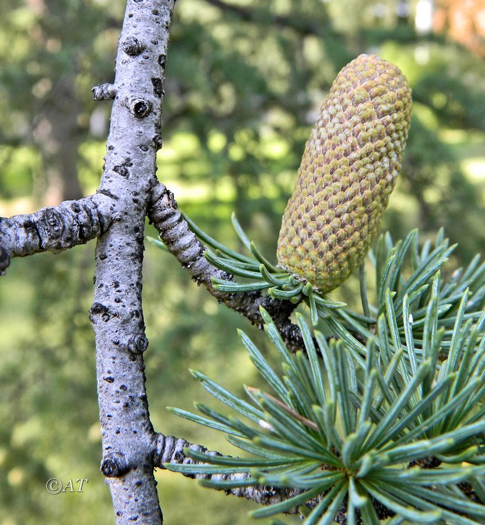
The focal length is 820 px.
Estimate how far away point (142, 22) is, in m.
0.145
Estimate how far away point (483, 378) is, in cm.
13.3
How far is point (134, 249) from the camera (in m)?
0.140
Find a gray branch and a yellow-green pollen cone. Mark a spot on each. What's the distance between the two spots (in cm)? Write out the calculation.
Gray branch: pixel (206, 270), depth ≈ 15.0 cm
Yellow-green pollen cone: pixel (345, 174), depth ≈ 15.0 cm
Difference across the image ≈ 3.1 cm
Depth difference = 15.0 - 15.0 = 0.0 cm
Total distance = sqrt(difference across the image^2 + depth difference^2) = sqrt(3.1^2 + 0.0^2) = 3.1 cm
